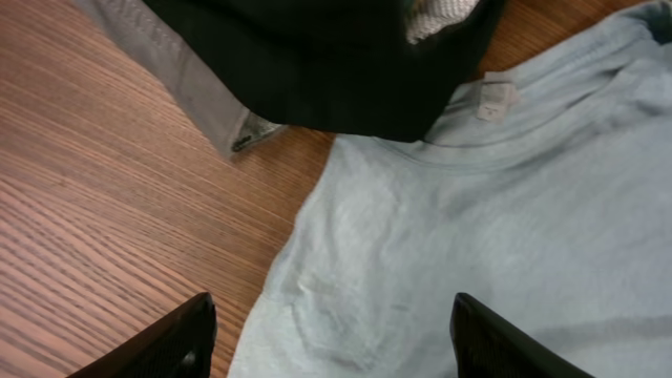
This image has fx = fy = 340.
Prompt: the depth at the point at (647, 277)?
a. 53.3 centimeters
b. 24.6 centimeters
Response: b. 24.6 centimeters

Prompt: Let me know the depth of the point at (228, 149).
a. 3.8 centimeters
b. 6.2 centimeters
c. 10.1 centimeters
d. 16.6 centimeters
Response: d. 16.6 centimeters

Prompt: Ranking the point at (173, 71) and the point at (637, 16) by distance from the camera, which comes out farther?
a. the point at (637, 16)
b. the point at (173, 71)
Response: a. the point at (637, 16)

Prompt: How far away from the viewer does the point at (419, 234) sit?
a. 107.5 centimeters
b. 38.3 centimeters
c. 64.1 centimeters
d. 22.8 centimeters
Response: d. 22.8 centimeters

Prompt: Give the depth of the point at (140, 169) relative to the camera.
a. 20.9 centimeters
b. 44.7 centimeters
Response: a. 20.9 centimeters

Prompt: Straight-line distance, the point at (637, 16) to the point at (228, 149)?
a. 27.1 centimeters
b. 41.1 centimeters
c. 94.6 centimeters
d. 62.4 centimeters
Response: a. 27.1 centimeters

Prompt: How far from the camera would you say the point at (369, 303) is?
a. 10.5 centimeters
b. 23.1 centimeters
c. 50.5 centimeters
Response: b. 23.1 centimeters

